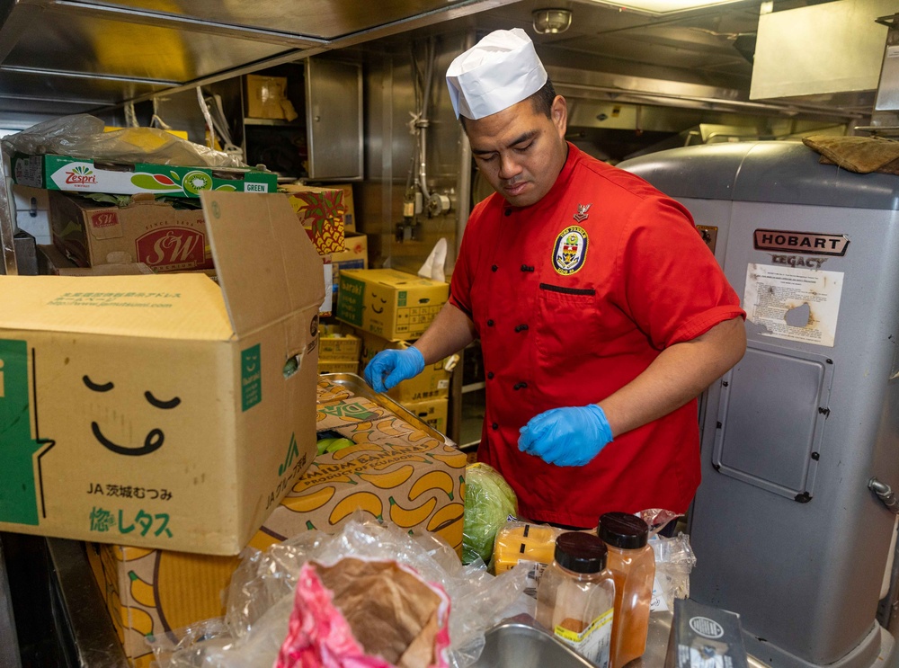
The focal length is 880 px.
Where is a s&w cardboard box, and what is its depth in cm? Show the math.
Location: (129, 233)
Edge pixels: (50, 222), (207, 244)
Size in the image = √((207 − 50)² + (244 − 222)²) = 159 px
Actual size ≈ 29.2 cm
Depth = focal length × actual size / size in the image = 880 × 29.2 / 159 = 161.6 cm
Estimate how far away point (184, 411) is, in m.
1.025
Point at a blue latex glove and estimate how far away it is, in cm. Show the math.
Location: (566, 435)
Edge pixels: (518, 441), (610, 429)
Size in the image = √((610 − 518)² + (441 − 429)²) = 93 px
Actual size ≈ 15.4 cm
Depth = focal length × actual size / size in the image = 880 × 15.4 / 93 = 145.7 cm
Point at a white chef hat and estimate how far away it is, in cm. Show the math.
Location: (494, 74)
Edge pixels: (452, 101), (535, 50)
Size in the image = √((535 − 452)² + (101 − 50)²) = 97 px
Actual size ≈ 17.2 cm
Depth = focal length × actual size / size in the image = 880 × 17.2 / 97 = 156.0 cm
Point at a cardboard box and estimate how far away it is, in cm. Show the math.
Location: (134, 176)
Edge pixels: (12, 171), (276, 183)
Size in the image = √((276 − 12)² + (183 − 171)²) = 264 px
Actual size ≈ 48.7 cm
Depth = focal length × actual size / size in the image = 880 × 48.7 / 264 = 162.3 cm
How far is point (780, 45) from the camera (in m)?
2.300
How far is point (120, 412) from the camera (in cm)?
104.1
